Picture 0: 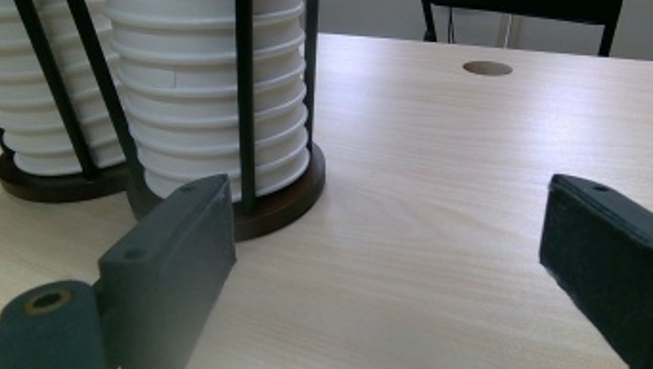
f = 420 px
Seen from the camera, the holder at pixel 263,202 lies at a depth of 20.8 cm.
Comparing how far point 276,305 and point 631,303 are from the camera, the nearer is point 631,303.
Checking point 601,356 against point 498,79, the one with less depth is point 601,356.
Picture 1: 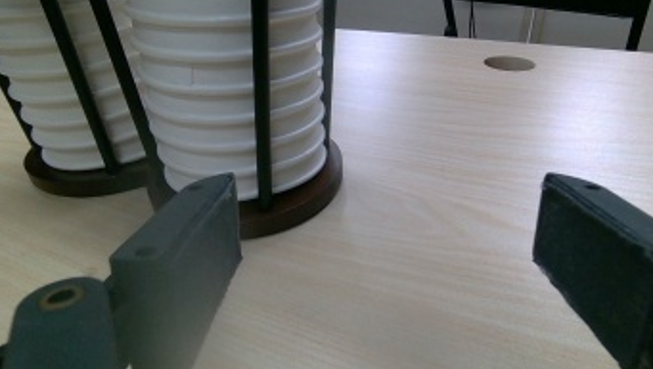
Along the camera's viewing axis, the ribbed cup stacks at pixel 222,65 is 16.8 cm out.
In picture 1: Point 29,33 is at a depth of 20.3 cm.
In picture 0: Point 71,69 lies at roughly 21.2 cm from the camera.
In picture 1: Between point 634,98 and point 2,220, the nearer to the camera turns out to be point 2,220.
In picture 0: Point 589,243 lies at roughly 8.0 cm from the camera.
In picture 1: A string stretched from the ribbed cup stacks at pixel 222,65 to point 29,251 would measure 13.4 cm.
